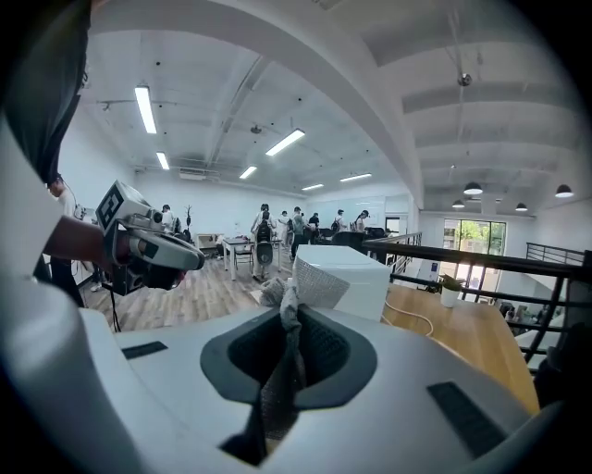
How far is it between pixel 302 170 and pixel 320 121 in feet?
9.870

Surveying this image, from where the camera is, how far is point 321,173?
591.9 centimetres

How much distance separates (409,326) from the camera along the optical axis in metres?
0.416

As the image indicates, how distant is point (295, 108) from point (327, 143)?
162.5 cm

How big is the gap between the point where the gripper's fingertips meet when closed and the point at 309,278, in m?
0.026

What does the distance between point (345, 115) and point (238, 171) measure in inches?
172.43

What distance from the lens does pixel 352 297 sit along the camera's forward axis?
39.1 centimetres

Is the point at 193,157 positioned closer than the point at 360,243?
No

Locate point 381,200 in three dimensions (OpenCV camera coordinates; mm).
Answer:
(3268, -1321, 4810)

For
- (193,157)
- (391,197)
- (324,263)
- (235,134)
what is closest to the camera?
(324,263)

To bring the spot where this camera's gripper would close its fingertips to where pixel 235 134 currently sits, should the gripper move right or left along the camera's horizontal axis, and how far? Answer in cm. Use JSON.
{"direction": "left", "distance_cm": 165.0}

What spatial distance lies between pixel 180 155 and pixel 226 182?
1.930 m

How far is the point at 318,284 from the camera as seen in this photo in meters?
0.109

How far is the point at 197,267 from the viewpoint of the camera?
0.155 m

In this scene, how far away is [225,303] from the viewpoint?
1.812 metres

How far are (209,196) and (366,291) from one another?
5935 mm

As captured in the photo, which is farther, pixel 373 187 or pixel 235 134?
pixel 373 187

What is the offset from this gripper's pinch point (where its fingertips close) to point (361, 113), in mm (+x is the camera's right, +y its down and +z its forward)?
(592, -1146, 853)

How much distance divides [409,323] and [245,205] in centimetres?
599.4

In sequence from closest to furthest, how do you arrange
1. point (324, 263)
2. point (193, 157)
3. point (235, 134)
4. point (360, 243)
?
point (324, 263), point (360, 243), point (235, 134), point (193, 157)

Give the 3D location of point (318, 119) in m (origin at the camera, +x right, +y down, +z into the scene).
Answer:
(0.534, -2.724, 2.756)

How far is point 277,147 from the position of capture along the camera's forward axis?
2.757 meters

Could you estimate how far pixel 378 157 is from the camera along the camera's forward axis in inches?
159.68

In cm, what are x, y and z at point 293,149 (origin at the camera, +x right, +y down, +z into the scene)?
(-7.9, -277.1, 414.2)

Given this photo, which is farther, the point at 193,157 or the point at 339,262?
the point at 193,157

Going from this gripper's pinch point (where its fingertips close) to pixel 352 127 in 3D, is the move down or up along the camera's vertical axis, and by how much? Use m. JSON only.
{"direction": "up", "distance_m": 2.789}

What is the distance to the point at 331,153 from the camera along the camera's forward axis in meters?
4.321
